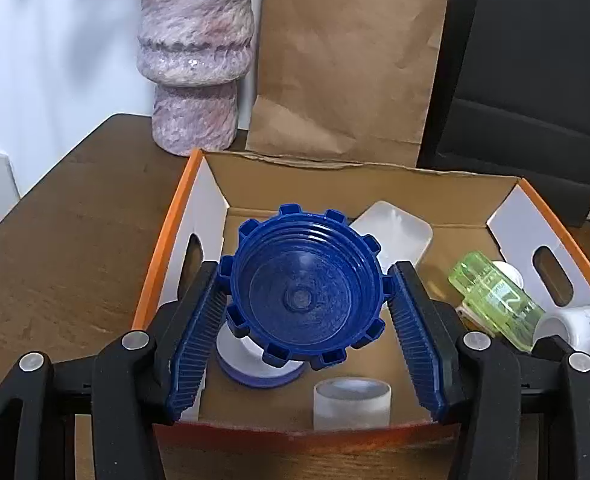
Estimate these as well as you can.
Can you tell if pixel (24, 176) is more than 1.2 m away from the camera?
No.
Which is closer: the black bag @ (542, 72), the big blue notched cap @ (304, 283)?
big blue notched cap
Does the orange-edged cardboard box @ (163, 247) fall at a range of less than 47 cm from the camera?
Yes.
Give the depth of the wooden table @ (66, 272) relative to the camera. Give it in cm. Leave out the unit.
26.8
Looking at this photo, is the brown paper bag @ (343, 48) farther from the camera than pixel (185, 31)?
Yes.
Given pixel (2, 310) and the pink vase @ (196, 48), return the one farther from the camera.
pink vase @ (196, 48)
